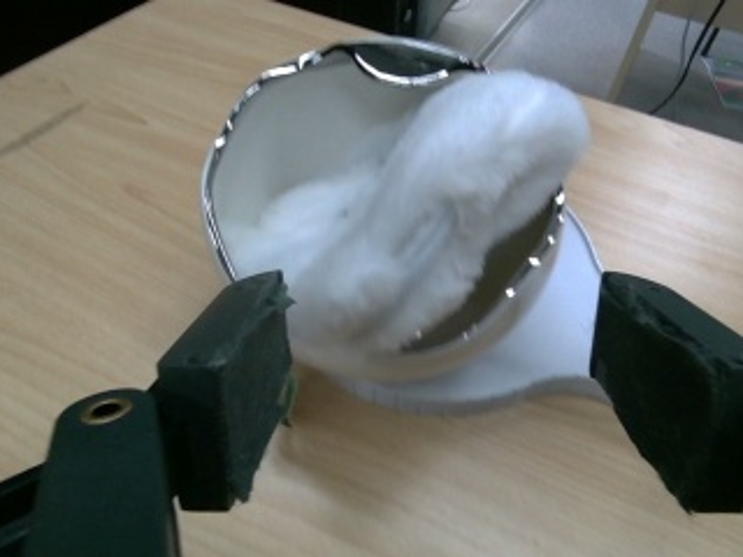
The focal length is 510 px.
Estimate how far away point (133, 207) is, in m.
0.290
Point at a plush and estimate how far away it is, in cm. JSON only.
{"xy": [379, 235], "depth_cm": 12.8}
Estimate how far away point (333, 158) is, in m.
0.228
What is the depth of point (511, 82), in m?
0.146
